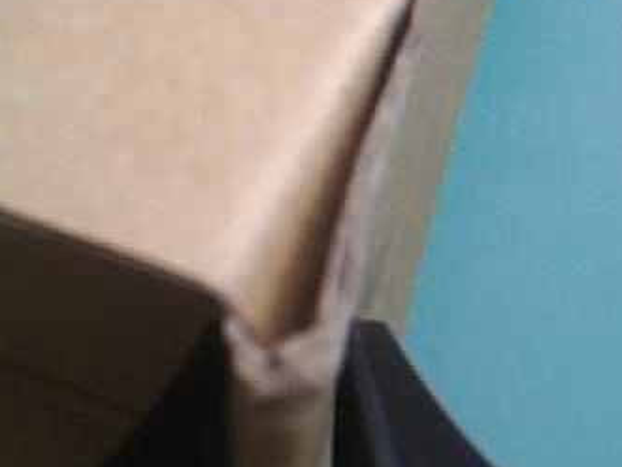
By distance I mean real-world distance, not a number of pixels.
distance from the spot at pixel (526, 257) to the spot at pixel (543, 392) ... 0.04 meters
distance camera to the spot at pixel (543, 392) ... 0.27 meters
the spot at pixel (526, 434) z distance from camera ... 0.26 meters
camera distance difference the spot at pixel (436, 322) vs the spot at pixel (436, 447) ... 0.19 meters
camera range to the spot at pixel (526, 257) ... 0.29 meters
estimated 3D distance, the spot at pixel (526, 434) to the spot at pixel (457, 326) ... 0.03 meters
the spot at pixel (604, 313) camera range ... 0.28 meters
